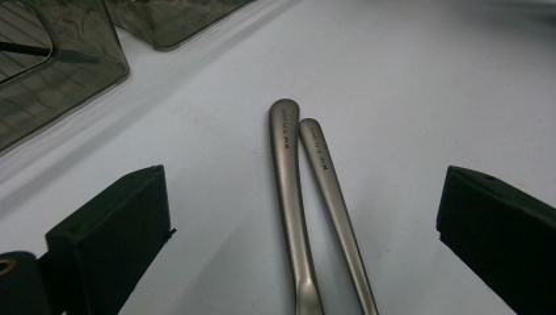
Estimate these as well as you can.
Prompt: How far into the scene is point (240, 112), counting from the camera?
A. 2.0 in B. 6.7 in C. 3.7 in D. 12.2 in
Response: B.

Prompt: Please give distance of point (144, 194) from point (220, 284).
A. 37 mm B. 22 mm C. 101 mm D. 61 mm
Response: D.

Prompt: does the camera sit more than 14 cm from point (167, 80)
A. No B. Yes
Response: B.

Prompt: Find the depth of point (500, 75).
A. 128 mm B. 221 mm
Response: B.

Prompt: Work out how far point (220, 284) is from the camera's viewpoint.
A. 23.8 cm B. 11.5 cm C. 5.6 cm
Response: B.

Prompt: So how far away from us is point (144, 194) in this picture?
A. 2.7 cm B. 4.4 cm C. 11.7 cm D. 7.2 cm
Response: D.

